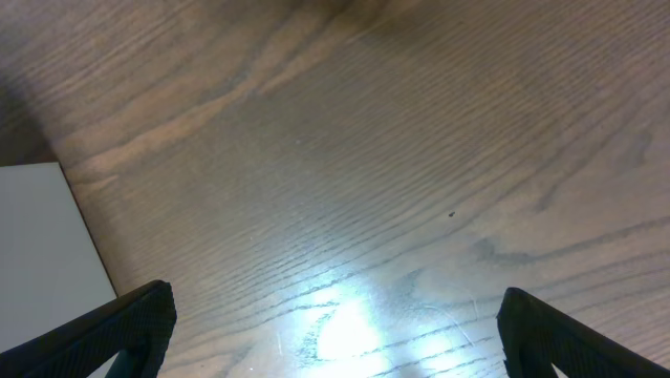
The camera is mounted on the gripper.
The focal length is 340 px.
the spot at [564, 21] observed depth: 0.24 metres.
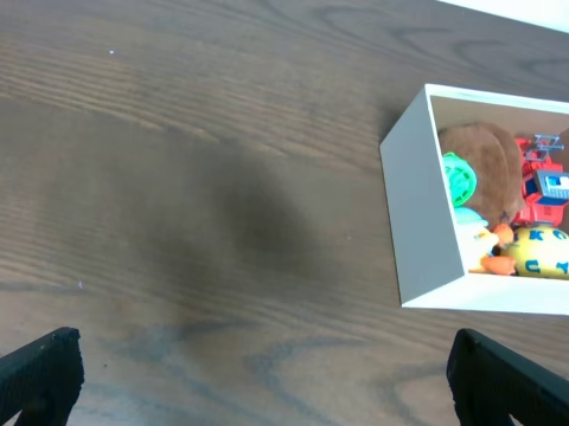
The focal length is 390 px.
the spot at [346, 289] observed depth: 0.37 metres.
